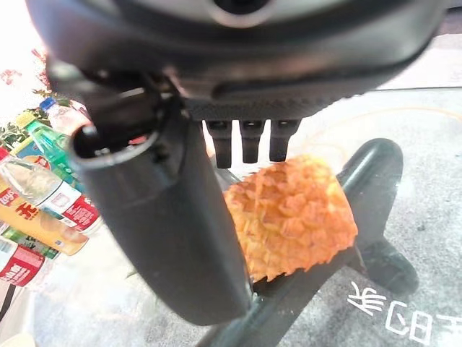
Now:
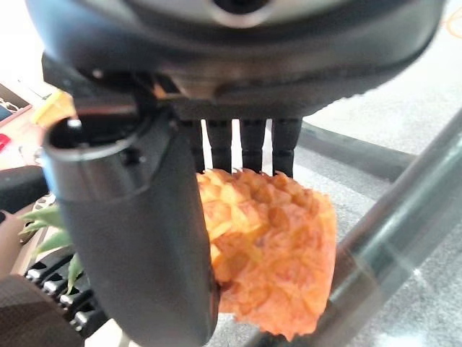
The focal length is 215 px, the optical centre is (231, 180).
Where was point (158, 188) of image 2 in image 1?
on the gripper
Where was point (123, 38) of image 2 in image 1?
on the gripper
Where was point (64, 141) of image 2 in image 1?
on the gripper
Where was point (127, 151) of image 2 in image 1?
on the gripper
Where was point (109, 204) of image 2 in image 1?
on the gripper
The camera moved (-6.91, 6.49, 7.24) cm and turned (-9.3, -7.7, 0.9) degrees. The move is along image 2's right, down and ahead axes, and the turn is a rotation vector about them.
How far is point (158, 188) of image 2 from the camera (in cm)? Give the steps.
Same point in image 1: it moves with the camera, so can't triangulate
Estimated depth ≈ 4.9 cm
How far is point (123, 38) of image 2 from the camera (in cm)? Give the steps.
Same point in image 1: it moves with the camera, so can't triangulate
Estimated depth ≈ 4.2 cm
